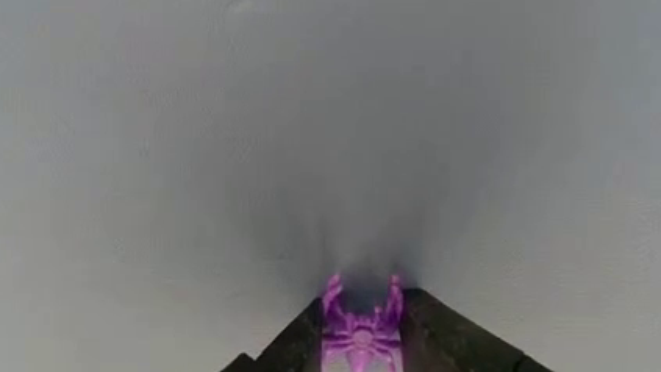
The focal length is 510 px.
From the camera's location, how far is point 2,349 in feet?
0.36

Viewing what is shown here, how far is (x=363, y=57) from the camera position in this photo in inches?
3.66

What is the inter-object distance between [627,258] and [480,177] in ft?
0.13

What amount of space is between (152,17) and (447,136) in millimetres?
58

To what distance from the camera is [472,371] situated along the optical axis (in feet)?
0.22

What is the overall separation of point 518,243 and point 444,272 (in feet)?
0.05

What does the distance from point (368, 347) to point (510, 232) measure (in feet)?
0.13

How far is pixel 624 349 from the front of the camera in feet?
0.39

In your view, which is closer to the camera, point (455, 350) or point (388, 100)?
point (455, 350)

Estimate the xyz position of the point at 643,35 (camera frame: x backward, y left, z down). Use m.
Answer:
(-0.095, -0.055, -0.027)

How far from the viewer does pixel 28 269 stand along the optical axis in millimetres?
104

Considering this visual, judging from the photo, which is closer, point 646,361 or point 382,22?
point 382,22

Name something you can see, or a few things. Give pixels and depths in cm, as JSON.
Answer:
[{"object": "tiny purple spider trinket", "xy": [358, 338], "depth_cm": 10.6}]

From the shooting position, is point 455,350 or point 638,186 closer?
point 455,350

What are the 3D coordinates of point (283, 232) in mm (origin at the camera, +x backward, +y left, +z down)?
(-104, 10, 10)

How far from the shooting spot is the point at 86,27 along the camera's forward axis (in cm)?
8.9

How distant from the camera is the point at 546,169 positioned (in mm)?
103

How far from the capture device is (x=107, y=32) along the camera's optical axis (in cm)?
8.9
